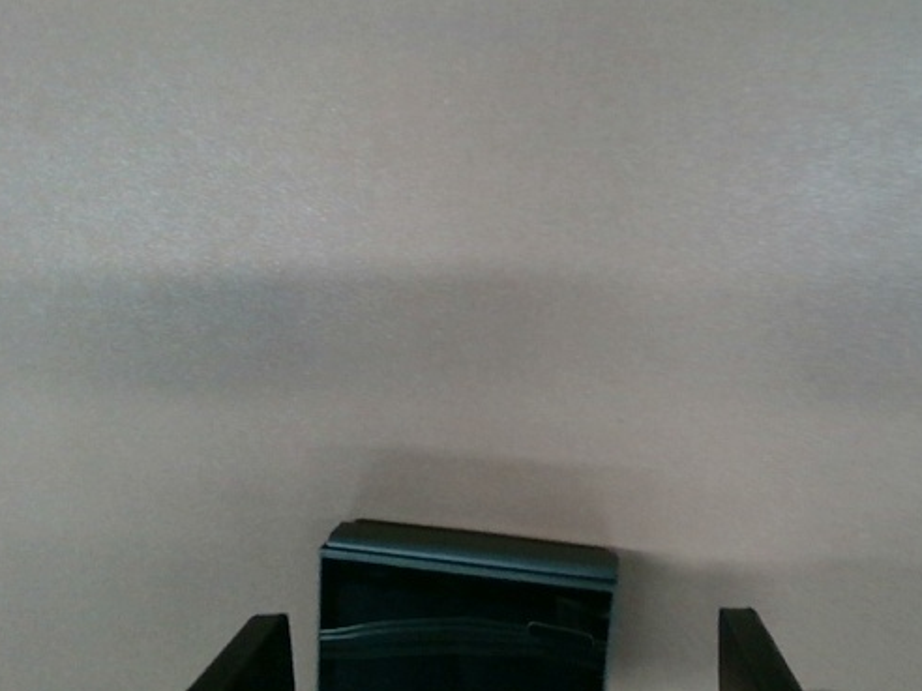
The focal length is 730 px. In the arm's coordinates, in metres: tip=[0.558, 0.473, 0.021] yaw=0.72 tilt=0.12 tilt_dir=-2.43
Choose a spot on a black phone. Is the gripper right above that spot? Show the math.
Black phone: pixel (465, 676)
Where the gripper would land: (507, 619)
Gap right in the image: about -0.010 m
Gap up in the image: about -0.015 m
Image right, in the arm's axes = (cos(yaw), sin(yaw)) = (cos(0.72), sin(0.72)) = (0.752, 0.659)
Image up, in the arm's axes = (-sin(yaw), cos(yaw)) = (-0.659, 0.752)
Move = gap right * image right + gap up * image up = -0.010 * (0.752, 0.659) + (-0.015) * (-0.659, 0.752) = (0.002, -0.018) m
Goal = tip + move = (0.558, 0.473) + (0.002, -0.018) = (0.560, 0.455) m
Distance to move = sqrt(0.002^2 + (-0.018)^2) = 0.018 m
Lined up (within 0.02 m)? 0.018 < 0.02, so yes
